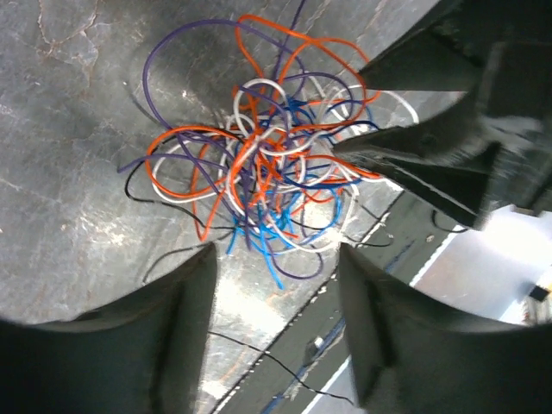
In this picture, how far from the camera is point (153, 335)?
Looks like 7.4cm.
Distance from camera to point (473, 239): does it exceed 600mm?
No.
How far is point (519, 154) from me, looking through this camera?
Somewhere near 7.7cm.
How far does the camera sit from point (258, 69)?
Looks like 19.7cm.
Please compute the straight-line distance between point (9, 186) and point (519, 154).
Approximately 19.8cm.
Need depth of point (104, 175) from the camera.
It's about 17.6cm away.
